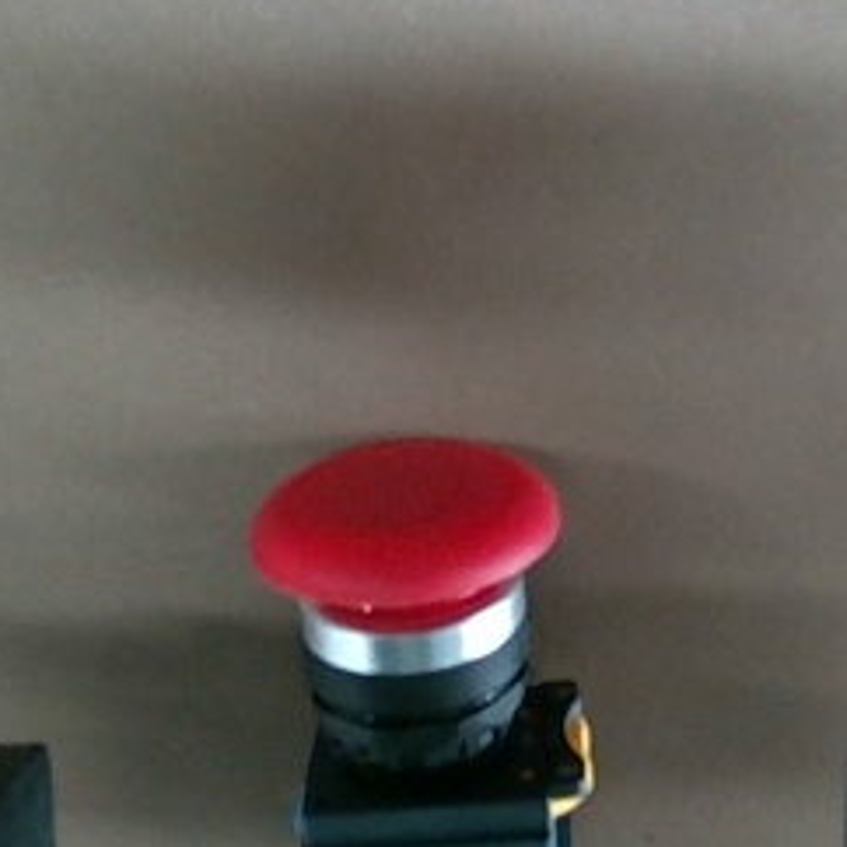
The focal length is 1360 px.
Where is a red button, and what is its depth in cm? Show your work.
Position in the image: (397, 533)
Edge pixels: (253, 533), (554, 533)
Size in pixels = 554 − 253 = 301 px
Actual size ≈ 3.7 cm
Distance from the camera = focal length × actual size ÷ size in pixels = 1360 × 3.7 ÷ 301 = 16.7 cm
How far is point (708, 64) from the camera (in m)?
0.176
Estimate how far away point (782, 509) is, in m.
0.191
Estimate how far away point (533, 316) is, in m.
0.183
